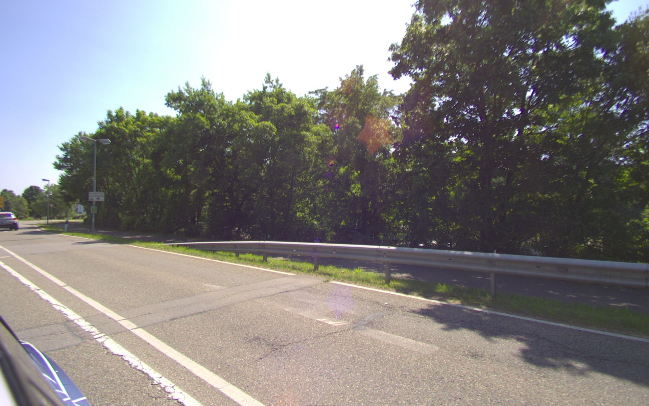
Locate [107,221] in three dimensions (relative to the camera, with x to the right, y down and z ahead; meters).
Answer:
(-24.43, 2.20, 38.98)

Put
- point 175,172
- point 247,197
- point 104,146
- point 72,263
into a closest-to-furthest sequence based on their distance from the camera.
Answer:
point 72,263 < point 247,197 < point 175,172 < point 104,146

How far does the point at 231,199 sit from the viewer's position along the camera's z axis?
2089 centimetres

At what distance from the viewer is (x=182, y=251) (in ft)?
36.9

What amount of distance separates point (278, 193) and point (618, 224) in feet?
45.0

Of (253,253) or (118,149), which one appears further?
(118,149)

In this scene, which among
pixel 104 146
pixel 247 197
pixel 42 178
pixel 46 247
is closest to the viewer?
pixel 46 247

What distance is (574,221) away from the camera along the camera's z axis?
886 centimetres

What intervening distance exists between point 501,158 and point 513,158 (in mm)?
497

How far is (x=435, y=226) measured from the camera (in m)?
11.8

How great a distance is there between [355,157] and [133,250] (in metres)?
9.47

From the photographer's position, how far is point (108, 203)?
39.3 m

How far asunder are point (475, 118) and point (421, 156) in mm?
2072

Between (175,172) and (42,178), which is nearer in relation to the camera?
(175,172)

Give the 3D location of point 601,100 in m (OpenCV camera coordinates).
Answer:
(7.40, -2.58, 8.87)

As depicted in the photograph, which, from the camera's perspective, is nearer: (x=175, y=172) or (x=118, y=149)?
(x=175, y=172)

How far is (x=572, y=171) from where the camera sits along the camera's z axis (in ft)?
30.0

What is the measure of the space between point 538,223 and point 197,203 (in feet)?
66.4

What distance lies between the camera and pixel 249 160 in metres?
17.2

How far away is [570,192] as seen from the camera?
1036 centimetres

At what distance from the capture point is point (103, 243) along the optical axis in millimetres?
14400

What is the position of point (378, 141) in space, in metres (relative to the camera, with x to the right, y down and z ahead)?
(2.39, -2.38, 13.65)

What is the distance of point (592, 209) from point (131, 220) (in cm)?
3386
